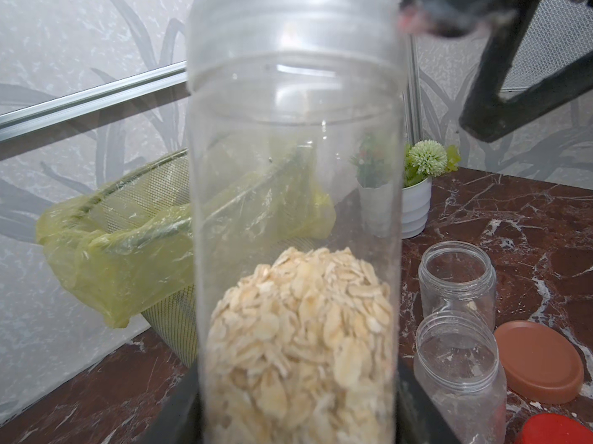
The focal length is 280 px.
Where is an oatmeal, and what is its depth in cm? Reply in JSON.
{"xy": [299, 339], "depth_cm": 5.5}
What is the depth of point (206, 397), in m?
0.064
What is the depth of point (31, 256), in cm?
46.5
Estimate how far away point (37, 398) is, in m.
0.494
